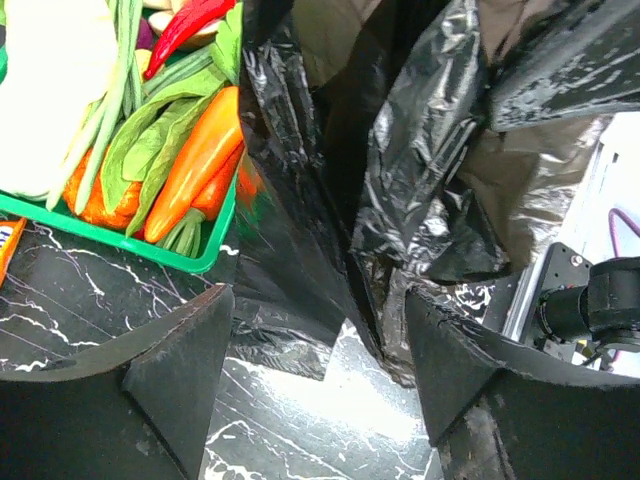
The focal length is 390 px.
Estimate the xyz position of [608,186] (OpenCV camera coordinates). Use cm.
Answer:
(44.2, -8.8, 59.3)

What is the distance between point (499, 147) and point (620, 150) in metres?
0.67

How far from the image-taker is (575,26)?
0.08 meters

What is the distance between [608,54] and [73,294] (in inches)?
16.64

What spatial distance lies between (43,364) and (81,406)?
36.7 cm

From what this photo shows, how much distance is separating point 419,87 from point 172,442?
10.3cm

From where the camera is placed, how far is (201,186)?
0.37 metres

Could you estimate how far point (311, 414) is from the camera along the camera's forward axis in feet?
1.29

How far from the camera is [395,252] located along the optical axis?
0.367 ft

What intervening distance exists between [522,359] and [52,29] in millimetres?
421

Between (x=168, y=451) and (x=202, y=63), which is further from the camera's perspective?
(x=202, y=63)

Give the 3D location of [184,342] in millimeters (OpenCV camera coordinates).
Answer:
(-35, 25, 99)

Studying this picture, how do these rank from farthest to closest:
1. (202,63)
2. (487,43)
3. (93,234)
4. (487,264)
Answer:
(202,63)
(93,234)
(487,264)
(487,43)

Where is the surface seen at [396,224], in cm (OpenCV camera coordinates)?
(2.0, -0.5, 10.5)

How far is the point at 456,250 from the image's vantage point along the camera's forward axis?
0.12m

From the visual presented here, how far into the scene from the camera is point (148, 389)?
8.0 centimetres

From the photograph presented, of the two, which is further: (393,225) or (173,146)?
(173,146)

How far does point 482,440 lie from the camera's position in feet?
0.26

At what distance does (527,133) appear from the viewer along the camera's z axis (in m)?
0.10

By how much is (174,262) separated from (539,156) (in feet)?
1.00

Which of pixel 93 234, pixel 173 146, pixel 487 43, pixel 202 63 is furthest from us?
pixel 202 63

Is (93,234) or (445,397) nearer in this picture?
(445,397)

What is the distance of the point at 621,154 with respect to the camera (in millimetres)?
617
